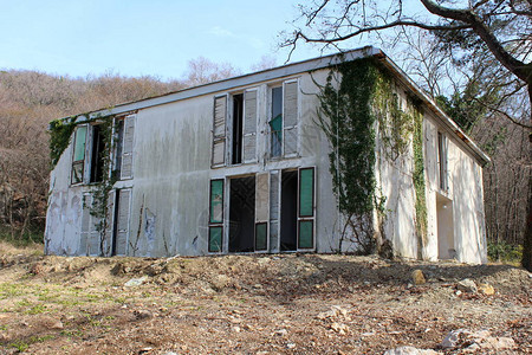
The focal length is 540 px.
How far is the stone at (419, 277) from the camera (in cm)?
850.8
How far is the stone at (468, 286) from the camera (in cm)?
782.6
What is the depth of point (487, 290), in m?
7.85
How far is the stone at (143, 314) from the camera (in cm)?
684.4
